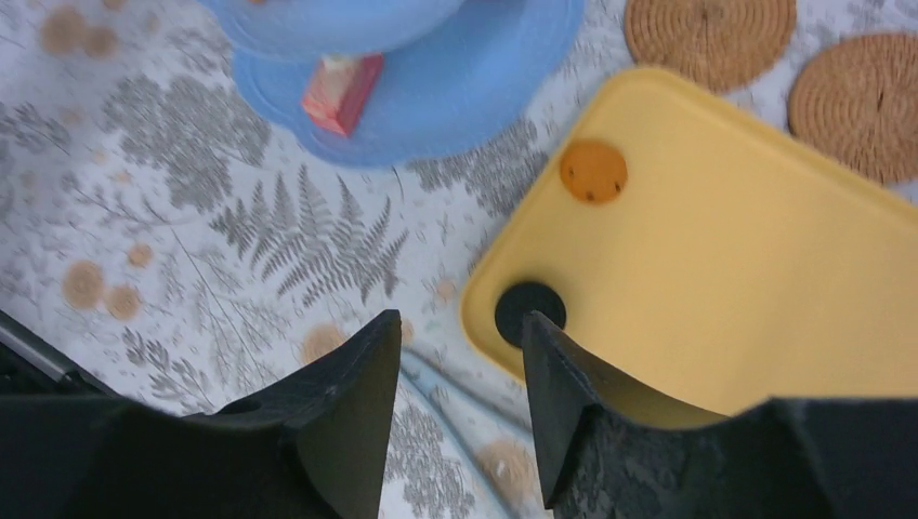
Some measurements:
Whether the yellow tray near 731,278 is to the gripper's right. Yes.
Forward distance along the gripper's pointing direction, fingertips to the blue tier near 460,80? Roughly 9.1 in.
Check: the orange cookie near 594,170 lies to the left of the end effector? No.
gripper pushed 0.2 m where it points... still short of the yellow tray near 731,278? No.
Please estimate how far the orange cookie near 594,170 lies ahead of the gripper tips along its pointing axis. Roughly 6.4 in.
